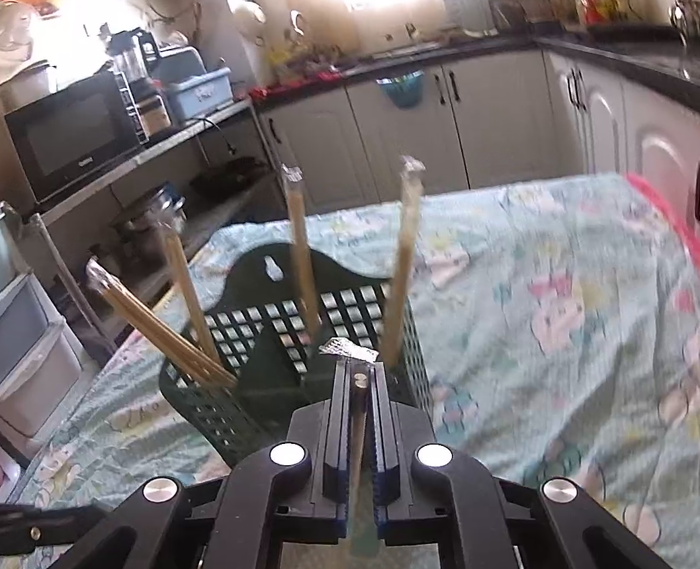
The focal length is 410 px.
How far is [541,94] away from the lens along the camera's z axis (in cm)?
136.1

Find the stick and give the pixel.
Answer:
[359,436]

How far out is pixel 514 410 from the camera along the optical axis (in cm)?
28.3

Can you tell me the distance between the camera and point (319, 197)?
6.236 feet

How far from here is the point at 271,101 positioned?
1.67 m

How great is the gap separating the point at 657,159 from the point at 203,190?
1.67 meters

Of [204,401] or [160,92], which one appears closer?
[204,401]

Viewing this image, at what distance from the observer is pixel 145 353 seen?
1.696 feet

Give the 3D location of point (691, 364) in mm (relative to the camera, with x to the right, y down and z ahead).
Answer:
(273, 67, 236)

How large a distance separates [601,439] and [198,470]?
33.5cm

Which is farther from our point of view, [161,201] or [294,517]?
[161,201]

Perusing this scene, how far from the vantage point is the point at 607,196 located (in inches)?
18.86

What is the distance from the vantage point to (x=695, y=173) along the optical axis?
41.2cm

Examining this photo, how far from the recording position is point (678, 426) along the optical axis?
0.21m

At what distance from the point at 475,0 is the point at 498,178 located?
96.2 centimetres

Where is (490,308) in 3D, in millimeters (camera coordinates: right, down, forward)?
(139, 24, 386)

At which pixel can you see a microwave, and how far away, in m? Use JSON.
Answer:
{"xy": [71, 138], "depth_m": 0.852}

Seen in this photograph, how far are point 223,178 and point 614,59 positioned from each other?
1.51 metres

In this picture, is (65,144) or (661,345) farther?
(65,144)
